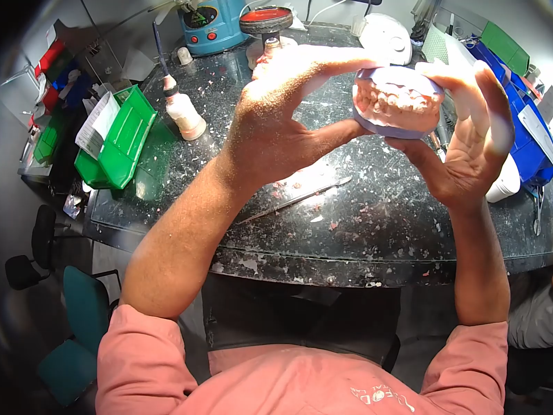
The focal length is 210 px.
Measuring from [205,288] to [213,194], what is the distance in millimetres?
439

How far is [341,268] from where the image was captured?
0.782 ft

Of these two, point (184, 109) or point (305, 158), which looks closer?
point (305, 158)

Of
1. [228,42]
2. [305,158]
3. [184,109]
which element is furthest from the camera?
[228,42]

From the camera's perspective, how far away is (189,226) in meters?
0.189

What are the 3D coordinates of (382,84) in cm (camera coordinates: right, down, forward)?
(6.3, -7.7, 10.2)

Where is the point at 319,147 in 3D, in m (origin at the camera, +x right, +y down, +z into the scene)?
(0.031, -0.045, 0.151)

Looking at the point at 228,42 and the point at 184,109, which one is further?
the point at 228,42

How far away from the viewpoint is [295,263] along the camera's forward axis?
24.7 centimetres

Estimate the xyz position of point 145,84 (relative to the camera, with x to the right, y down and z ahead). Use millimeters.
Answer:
(-343, -308, 395)

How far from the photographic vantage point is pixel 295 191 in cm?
27.0

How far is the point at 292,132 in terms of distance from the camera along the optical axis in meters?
0.141

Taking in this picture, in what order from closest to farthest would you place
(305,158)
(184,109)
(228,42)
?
(305,158) < (184,109) < (228,42)

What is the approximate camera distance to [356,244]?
243 millimetres

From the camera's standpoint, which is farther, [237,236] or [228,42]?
[228,42]

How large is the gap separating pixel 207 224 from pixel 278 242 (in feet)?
0.316

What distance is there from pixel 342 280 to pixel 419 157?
16.6cm

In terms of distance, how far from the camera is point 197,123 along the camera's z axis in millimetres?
295

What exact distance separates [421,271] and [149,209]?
15.74 inches

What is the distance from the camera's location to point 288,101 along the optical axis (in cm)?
11.5

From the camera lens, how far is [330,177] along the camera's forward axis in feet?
0.888

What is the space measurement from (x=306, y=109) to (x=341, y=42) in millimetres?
254

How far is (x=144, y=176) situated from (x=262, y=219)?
0.728 feet
